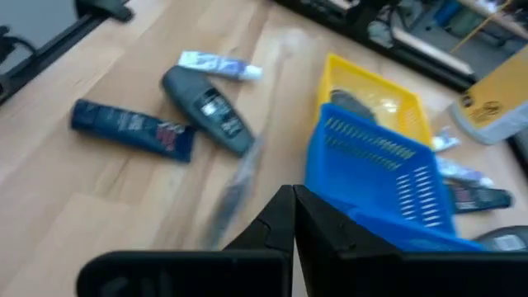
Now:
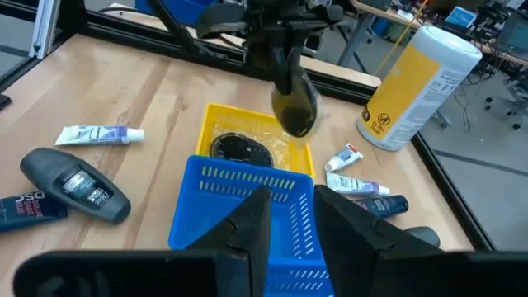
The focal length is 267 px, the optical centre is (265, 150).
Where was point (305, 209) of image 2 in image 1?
[427, 182]
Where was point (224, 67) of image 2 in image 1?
[323, 21]
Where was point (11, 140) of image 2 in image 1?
[138, 54]
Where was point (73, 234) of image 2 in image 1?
[203, 159]
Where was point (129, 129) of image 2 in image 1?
[247, 65]
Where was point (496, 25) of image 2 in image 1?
out of view
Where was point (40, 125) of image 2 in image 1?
[160, 45]
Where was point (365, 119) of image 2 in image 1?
[465, 104]
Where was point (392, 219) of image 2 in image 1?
[486, 213]
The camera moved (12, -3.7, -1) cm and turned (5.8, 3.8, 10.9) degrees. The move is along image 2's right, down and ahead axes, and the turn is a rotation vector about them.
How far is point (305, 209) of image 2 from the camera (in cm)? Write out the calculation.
Same point in image 1: (427, 182)
Lens distortion: small
Corrected for the turn = (427, 182) rotated by (-5.8, -3.8, -10.9) degrees = (411, 179)
Disparity in x = 411 - 305 = 106 px
Pixels from centre = 411 - 265 = 146 px
Depth = (focal length × move right - pixels from centre × move ahead) / disparity = (267 × 12 - 146 × (-1)) / 106 = (3204 - (-146)) / 106 = 3350 / 106 = 31.6 cm
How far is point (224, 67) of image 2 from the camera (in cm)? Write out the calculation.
Same point in image 1: (323, 21)
Lens distortion: small
Corrected for the turn = (323, 21) rotated by (-5.8, -3.8, -10.9) degrees = (281, 47)
Disparity in x = 281 - 224 = 57 px
Pixels from centre = 281 - 265 = 16 px
Depth = (focal length × move right - pixels from centre × move ahead) / disparity = (267 × 12 - 16 × (-1)) / 57 = (3204 - (-16)) / 57 = 3220 / 57 = 56.5 cm
